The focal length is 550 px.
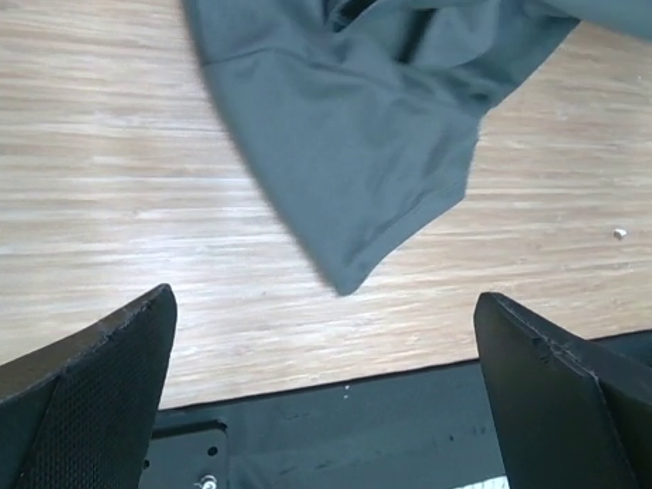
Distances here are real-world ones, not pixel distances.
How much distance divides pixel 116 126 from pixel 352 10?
0.151 m

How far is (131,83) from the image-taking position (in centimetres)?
29.0

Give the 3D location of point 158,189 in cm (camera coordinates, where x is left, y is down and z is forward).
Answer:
(9.3, -3.1, 30.8)

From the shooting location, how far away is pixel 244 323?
1.136 ft

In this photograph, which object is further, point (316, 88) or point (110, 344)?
point (316, 88)

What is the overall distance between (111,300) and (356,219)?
0.510 ft

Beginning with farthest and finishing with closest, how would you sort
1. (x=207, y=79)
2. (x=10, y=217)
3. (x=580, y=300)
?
(x=580, y=300) → (x=207, y=79) → (x=10, y=217)

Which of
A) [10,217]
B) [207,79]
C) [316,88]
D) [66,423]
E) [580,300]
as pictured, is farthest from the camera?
[580,300]

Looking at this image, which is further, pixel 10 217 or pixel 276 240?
pixel 276 240

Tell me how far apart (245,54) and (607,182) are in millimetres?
315

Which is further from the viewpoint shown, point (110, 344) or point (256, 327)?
point (256, 327)

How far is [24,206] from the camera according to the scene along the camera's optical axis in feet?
0.930

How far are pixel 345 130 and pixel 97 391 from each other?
0.880 ft

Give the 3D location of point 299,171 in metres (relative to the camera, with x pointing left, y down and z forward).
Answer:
(0.016, -0.045, 0.338)

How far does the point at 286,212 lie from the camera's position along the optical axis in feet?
1.118

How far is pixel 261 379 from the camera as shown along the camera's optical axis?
359 millimetres

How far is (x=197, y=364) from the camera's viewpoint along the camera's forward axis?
1.114ft

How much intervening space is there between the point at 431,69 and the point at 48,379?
12.73 inches

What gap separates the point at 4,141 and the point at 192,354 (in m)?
0.154

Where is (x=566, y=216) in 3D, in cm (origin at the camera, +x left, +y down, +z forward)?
(-19.3, -2.3, 43.7)

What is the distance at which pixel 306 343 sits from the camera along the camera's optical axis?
36.7 cm

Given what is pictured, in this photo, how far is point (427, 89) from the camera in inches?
14.15

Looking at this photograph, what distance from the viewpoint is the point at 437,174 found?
0.378 meters
